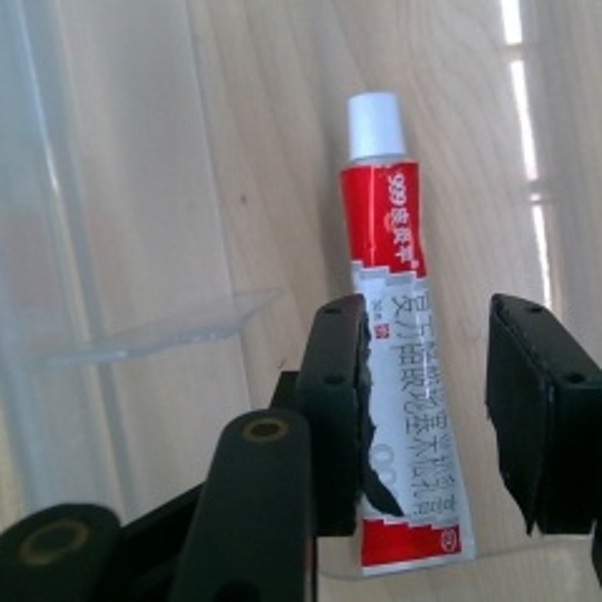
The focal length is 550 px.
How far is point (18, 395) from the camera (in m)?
0.152
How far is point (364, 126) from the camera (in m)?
0.134
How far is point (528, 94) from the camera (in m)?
0.156
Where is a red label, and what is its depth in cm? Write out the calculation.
Location: (382, 186)
Endpoints: (379, 166), (386, 266)
Size in pixels = √((386 - 379)² + (266 - 166)²) = 100 px
Physical size ≈ 2.4 cm
Distance = focal length · physical size / size in pixels = 550 · 2.4 / 100 = 13.2 cm
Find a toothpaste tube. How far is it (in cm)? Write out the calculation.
Location: (415, 520)
Endpoints: (393, 95), (418, 566)
Size in pixels = √((418 - 393)² + (566 - 95)²) = 472 px
Physical size ≈ 11.2 cm
Distance = focal length · physical size / size in pixels = 550 · 11.2 / 472 = 13.1 cm
